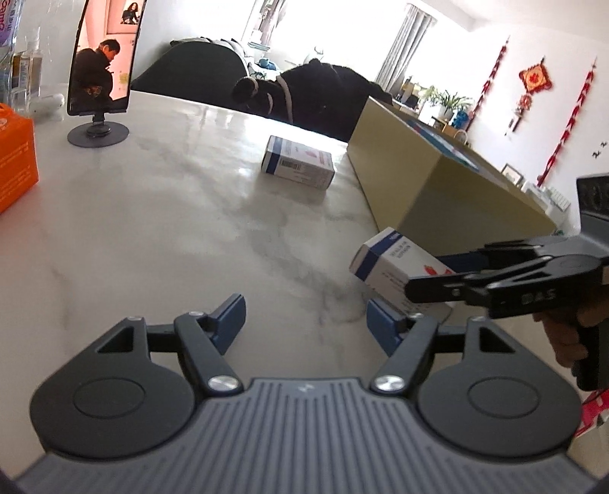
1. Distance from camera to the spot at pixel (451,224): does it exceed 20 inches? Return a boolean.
false
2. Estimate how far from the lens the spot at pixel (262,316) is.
6.8 inches
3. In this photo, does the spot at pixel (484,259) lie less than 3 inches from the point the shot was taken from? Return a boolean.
false
